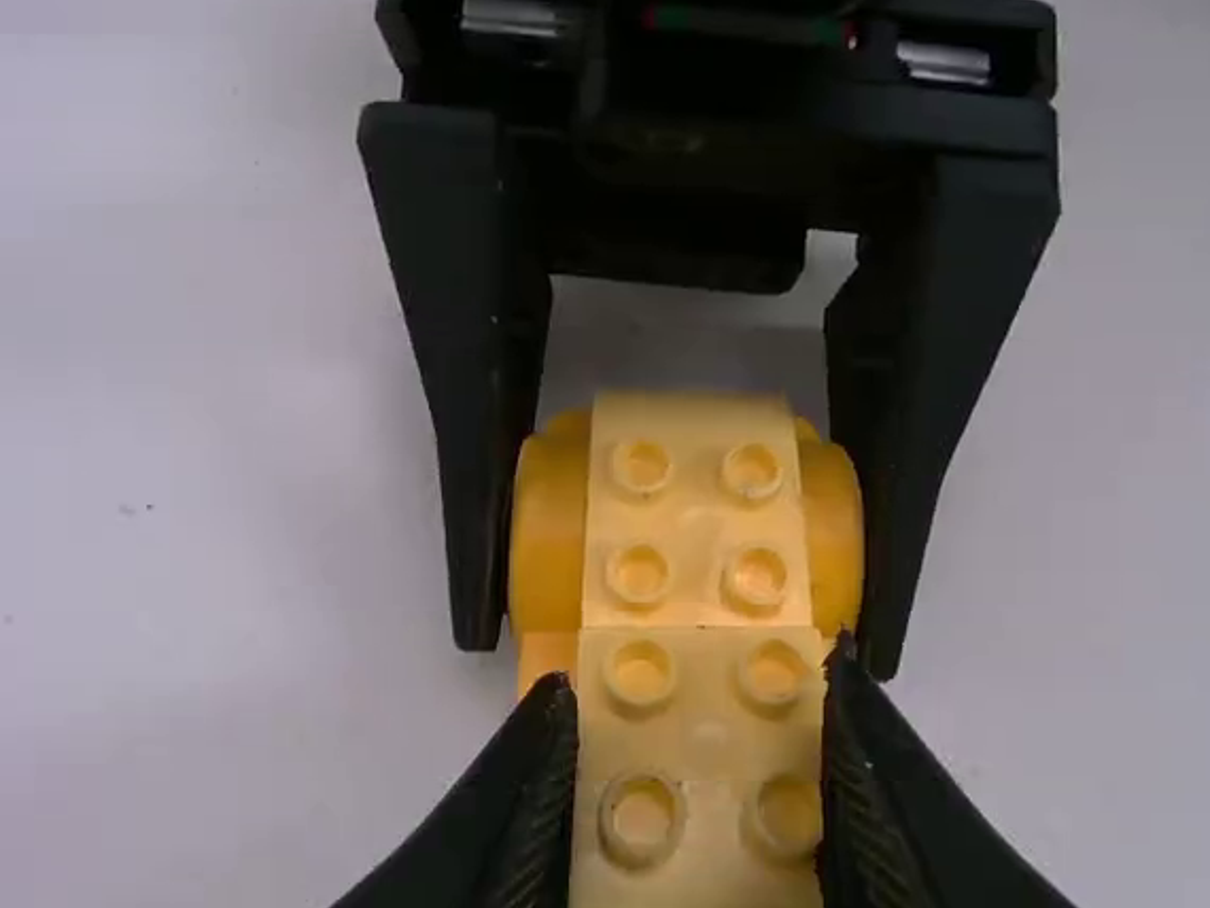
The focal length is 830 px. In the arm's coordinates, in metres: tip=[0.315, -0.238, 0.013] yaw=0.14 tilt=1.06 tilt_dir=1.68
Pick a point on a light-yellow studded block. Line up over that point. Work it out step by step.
Light-yellow studded block: at (701, 756)
Where the gripper would land: (701, 720)
Gap right in the picture ≈ -0.001 m
Gap up in the picture ≈ -0.004 m
Picture right, in the arm's axes = (cos(yaw), sin(yaw)) = (cos(0.14), sin(0.14)) = (0.990, 0.140)
Picture up, in the arm's axes = (-sin(yaw), cos(yaw)) = (-0.140, 0.990)
Move = gap right × picture right + gap up × picture up = -0.001 × (0.990, 0.140) + (-0.004) × (-0.140, 0.990) = (0.000, -0.004) m
Goal = tip + move = (0.315, -0.238) + (0.000, -0.004) = (0.315, -0.242) m
Length of the move = √(0.000² + (-0.004)²) = 0.004 m
Lined up already (within 0.02 m)? 0.004 < 0.02, so yes
